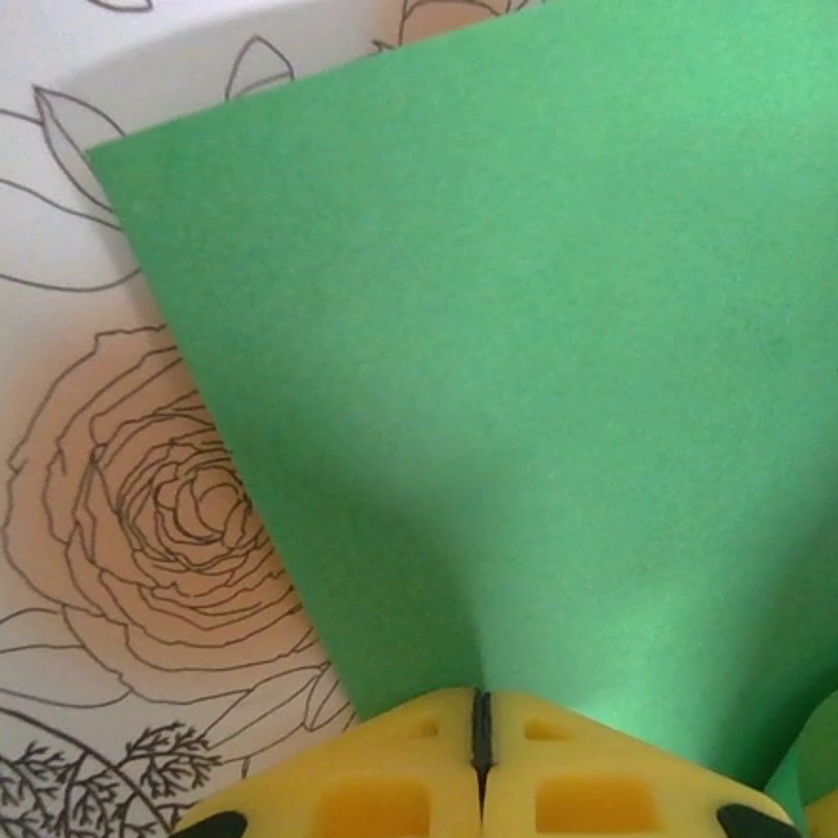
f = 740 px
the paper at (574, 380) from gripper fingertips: 0.045 m.
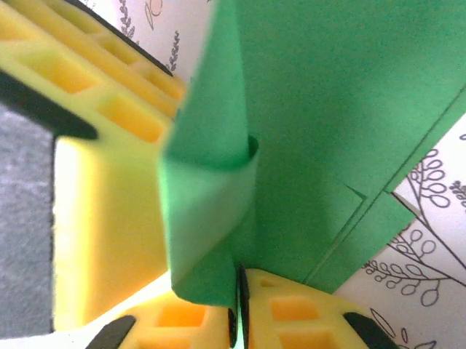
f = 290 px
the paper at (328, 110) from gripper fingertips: 0.060 m.
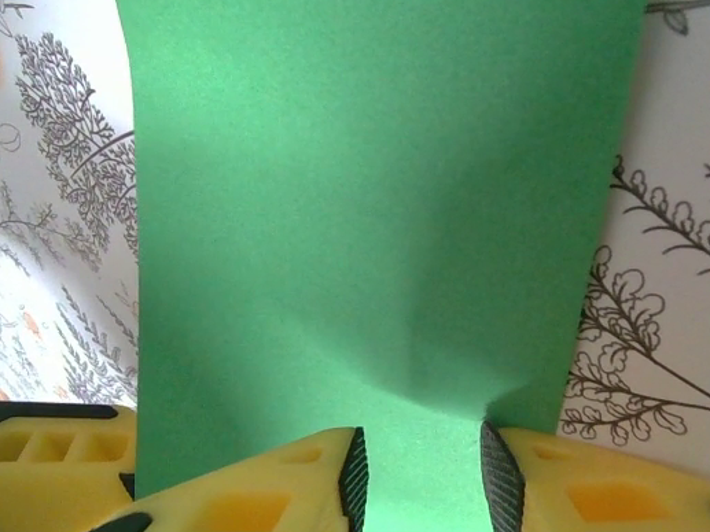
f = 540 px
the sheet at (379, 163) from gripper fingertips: 0.050 m.
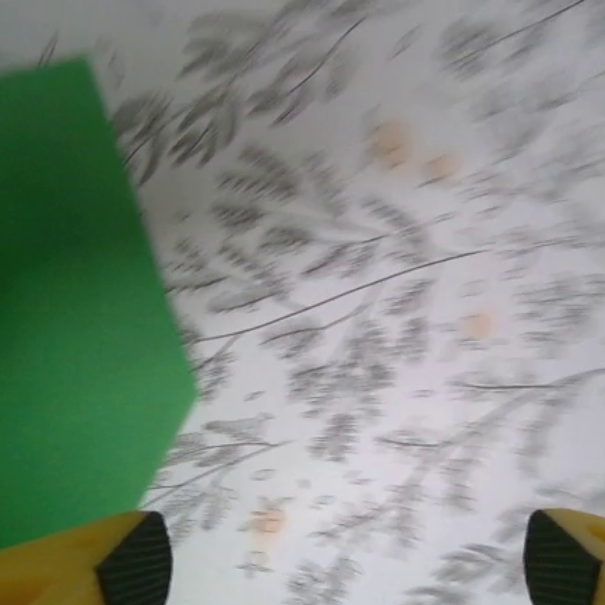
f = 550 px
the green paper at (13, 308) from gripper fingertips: 0.124 m.
